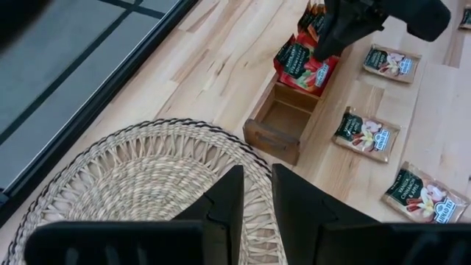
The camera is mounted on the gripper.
Looking at this photo, what's the depth of the dark label at (349,129)? Tell me briefly. Maybe 0.334 meters.
How far is the dark label at (349,129) displaced sideways from the gripper fingers? Tell me briefly. 0.147 meters to the right.
